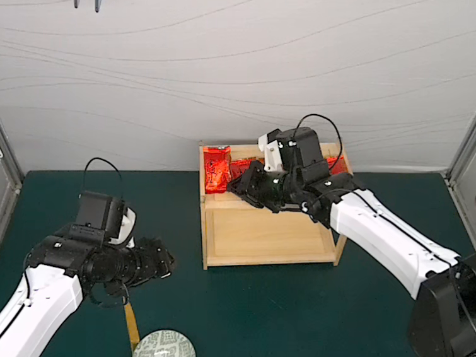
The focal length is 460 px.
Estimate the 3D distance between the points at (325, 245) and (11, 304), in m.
0.735
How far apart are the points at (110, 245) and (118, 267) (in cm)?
3.7
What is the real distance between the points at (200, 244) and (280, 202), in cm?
24.2
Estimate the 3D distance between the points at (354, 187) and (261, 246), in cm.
41.8
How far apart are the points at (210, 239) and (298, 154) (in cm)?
42.0
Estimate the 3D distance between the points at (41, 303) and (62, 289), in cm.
2.9
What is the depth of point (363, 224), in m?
0.630
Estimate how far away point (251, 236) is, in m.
1.092
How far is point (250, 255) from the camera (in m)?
1.053
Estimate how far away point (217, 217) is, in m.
1.117
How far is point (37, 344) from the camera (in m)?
0.501
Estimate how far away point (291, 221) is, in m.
1.112
